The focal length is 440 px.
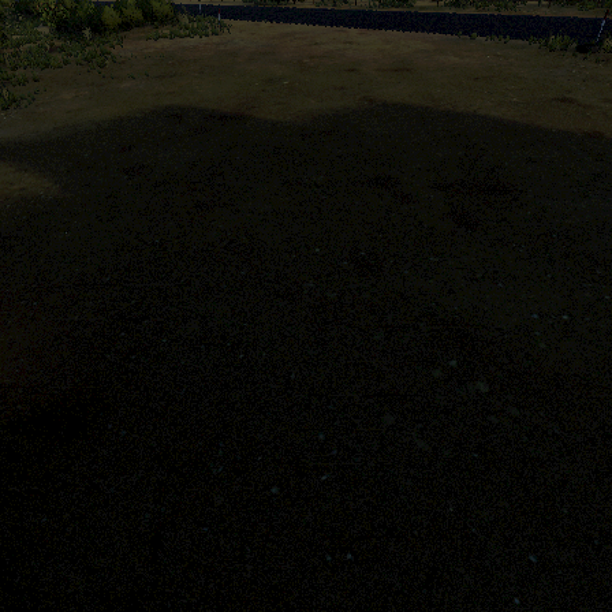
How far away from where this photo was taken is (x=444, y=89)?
1318 cm

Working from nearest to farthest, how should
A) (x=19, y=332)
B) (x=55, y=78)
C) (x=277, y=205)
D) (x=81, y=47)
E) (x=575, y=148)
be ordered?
(x=19, y=332) < (x=277, y=205) < (x=575, y=148) < (x=55, y=78) < (x=81, y=47)

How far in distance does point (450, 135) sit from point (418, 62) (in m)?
8.46

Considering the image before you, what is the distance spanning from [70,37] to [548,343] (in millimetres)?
33621

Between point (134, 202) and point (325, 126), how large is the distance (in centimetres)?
536

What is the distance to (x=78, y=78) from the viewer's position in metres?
17.3

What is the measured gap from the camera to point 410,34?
21391mm

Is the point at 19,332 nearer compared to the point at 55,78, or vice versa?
the point at 19,332

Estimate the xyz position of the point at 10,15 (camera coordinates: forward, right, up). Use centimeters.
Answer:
(4486, -3138, 3070)

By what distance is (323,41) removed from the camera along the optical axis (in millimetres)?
21241

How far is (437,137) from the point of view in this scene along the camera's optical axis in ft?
32.2

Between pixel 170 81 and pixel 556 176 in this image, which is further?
pixel 170 81

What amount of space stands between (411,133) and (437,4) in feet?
93.9

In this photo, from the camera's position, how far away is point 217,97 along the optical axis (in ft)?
44.3

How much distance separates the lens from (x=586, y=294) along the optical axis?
514 cm

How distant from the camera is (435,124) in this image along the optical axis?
10.5m

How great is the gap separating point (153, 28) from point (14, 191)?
25561 mm

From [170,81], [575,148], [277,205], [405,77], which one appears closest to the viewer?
[277,205]

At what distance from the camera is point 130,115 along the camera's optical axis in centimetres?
1229

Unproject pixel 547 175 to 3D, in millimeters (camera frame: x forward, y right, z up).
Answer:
(7954, 4107, 2232)

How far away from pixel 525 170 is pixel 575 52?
38.9 ft

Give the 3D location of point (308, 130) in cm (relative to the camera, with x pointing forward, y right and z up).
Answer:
(1052, 1, 414)

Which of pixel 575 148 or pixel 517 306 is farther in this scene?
pixel 575 148
